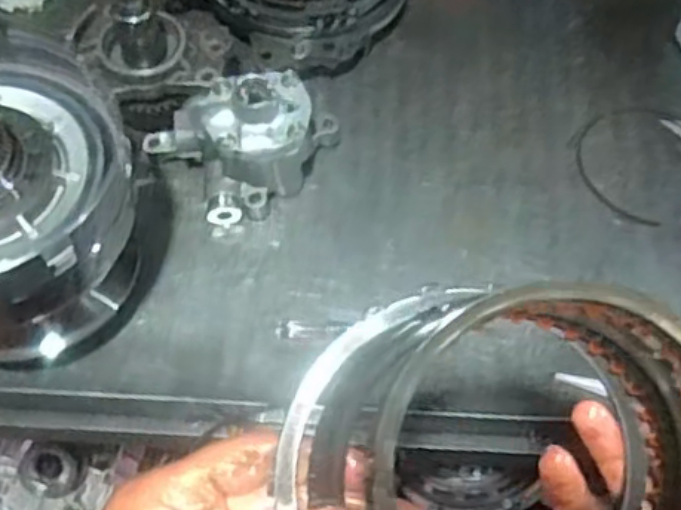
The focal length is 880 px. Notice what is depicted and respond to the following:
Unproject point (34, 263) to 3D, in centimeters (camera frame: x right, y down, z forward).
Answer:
(-16.4, 0.4, 48.4)

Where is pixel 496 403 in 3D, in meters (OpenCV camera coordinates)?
(0.107, 0.102, 0.600)

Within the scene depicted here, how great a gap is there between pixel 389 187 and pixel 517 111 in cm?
13.1

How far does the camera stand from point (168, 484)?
12.80 inches

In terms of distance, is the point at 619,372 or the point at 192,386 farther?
the point at 192,386

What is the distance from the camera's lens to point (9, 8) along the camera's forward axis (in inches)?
31.00

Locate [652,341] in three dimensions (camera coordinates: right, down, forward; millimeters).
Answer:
(121, 34, 336)

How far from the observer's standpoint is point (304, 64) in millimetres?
723

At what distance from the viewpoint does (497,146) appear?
2.345ft

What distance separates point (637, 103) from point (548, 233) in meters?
0.17

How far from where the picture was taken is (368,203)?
2.268ft

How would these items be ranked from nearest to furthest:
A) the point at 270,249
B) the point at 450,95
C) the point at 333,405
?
the point at 333,405 → the point at 270,249 → the point at 450,95

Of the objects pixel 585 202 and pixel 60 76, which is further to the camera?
pixel 585 202

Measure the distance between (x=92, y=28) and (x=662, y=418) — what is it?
516 mm

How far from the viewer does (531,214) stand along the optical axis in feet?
2.25

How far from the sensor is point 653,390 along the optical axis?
1.105 ft

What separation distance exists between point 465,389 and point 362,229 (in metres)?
0.15

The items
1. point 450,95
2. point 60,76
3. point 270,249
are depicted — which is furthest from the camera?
point 450,95

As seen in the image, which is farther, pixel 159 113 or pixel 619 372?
pixel 159 113

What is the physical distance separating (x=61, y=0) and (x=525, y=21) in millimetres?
408

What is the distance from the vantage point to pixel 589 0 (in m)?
0.82

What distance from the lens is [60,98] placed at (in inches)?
21.93

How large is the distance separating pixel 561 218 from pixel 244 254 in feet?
0.81
